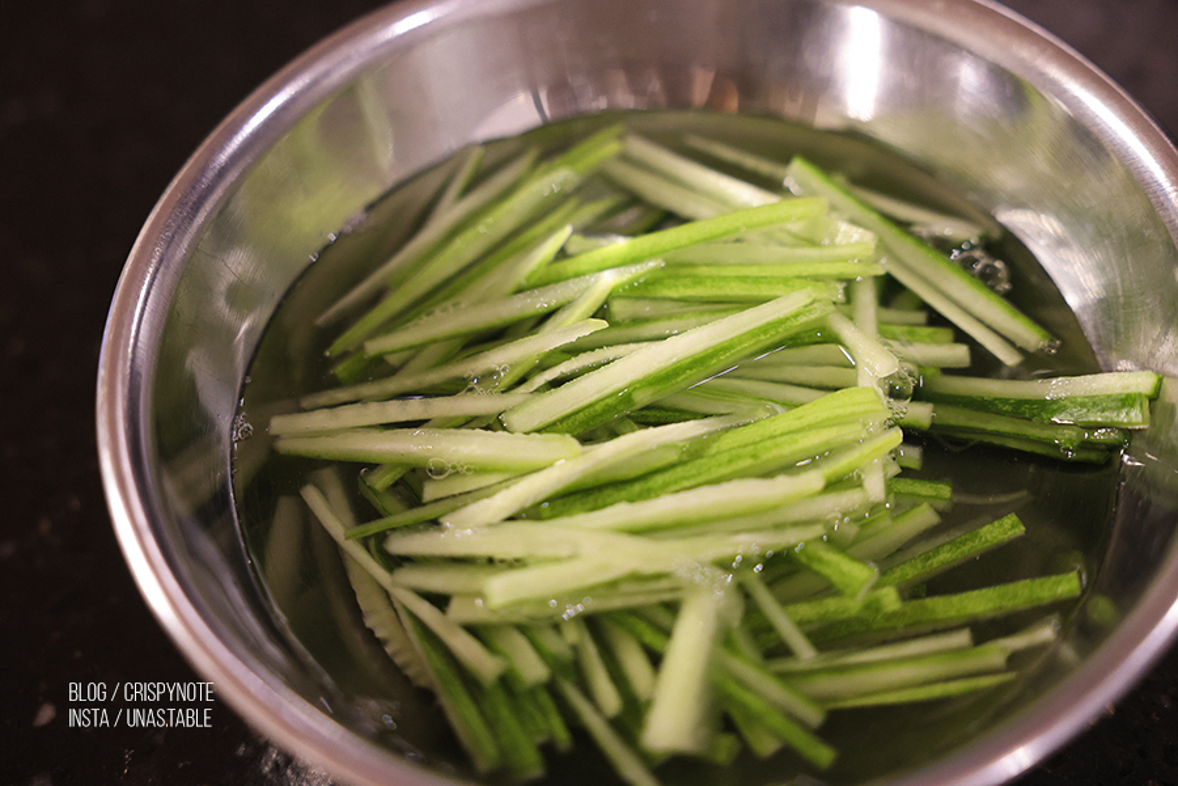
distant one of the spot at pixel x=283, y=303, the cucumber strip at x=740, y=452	The spot at pixel x=283, y=303
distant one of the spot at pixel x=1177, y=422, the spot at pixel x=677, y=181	The spot at pixel x=677, y=181
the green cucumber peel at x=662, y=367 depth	17.9 cm
